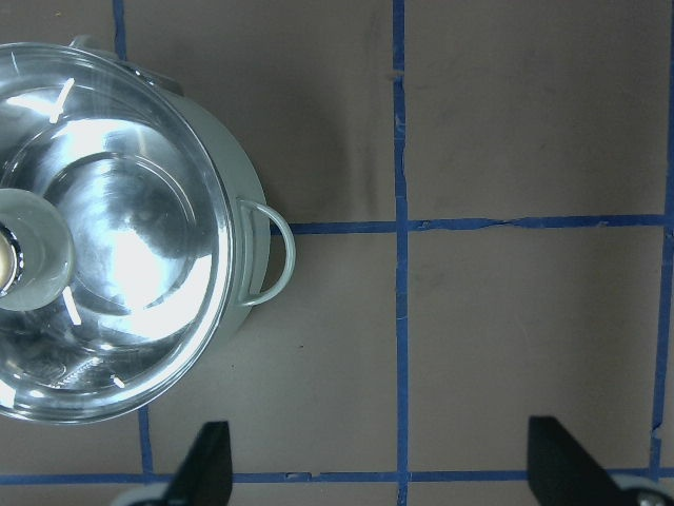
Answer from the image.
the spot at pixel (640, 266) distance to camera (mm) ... 432
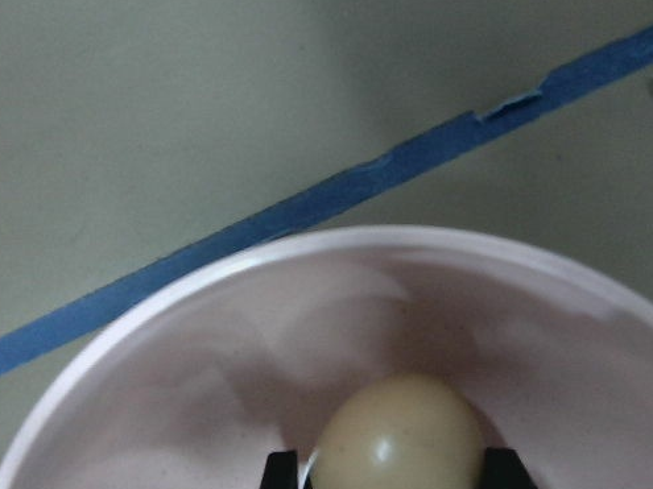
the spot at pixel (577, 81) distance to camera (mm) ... 167
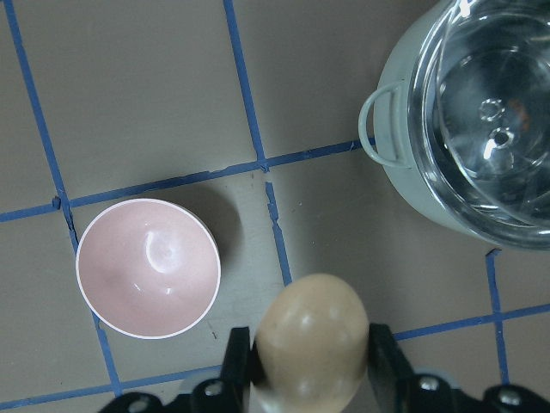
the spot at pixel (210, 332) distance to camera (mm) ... 489
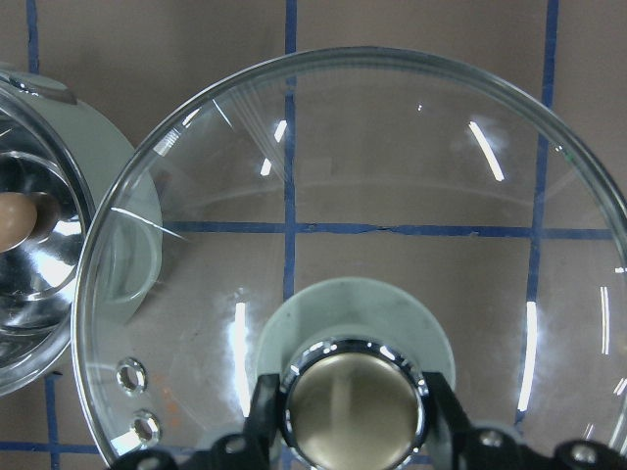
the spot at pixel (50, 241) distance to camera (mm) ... 395
